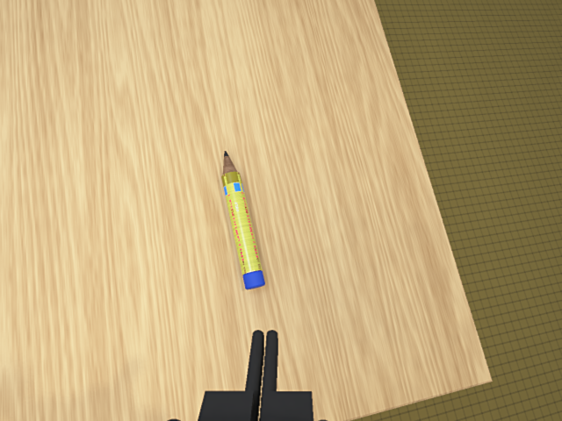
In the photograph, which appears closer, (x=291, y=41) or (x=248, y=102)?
(x=248, y=102)

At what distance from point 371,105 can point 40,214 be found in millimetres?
359

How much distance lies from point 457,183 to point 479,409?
686 millimetres

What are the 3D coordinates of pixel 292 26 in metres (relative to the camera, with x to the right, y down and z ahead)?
(0.014, -0.218, 0.478)

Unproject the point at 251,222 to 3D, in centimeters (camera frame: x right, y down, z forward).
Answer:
(-2.9, 1.2, 39.6)

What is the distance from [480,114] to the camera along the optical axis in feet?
4.793

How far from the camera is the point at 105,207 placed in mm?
373

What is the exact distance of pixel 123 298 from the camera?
353 millimetres

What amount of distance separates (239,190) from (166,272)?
10.1 cm

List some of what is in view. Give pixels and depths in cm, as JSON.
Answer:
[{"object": "marker", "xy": [241, 225], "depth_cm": 37.4}]

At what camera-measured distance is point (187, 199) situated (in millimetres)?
390

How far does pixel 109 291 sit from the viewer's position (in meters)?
0.352

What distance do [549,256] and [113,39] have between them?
4.730 ft

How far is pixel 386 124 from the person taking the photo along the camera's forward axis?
1.520ft

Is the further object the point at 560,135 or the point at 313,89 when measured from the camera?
the point at 560,135

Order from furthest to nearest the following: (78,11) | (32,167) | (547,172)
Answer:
(547,172) → (78,11) → (32,167)

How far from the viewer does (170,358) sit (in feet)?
1.135

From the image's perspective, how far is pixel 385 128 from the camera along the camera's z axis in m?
0.461
